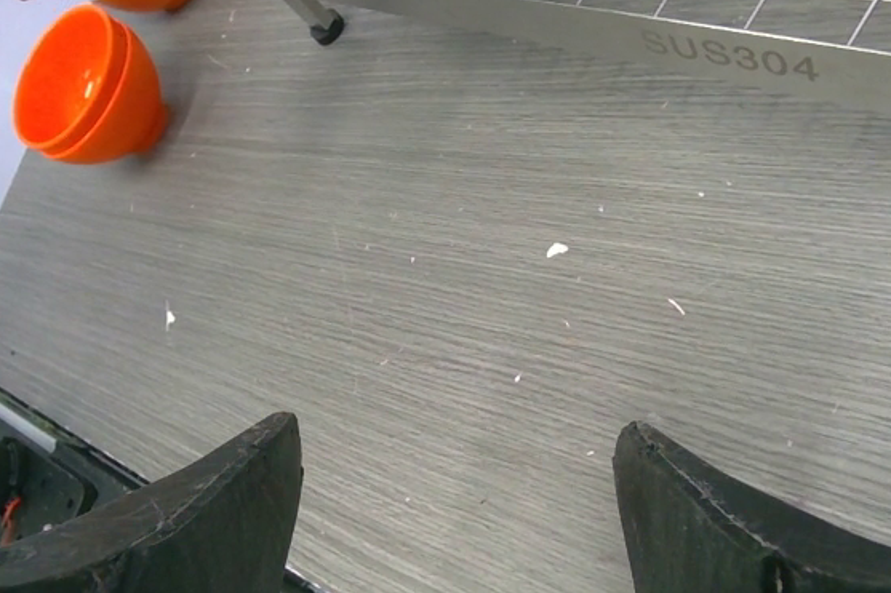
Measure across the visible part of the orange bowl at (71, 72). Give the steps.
Real size ≈ 11.1 cm
Edges: (31, 148), (105, 11)
Size in pixels = √((105 - 31)² + (148 - 11)²) = 156 px
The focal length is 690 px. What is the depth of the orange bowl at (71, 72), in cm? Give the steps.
Depth = focal length · real size / size in pixels = 690 · 11.1 / 156 = 49.1 cm
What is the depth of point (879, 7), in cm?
27.6
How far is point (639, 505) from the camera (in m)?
0.129
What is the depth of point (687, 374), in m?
0.277
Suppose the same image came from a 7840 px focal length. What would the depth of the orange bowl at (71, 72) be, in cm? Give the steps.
Depth = focal length · real size / size in pixels = 7840 · 11.1 / 156 = 557.8 cm
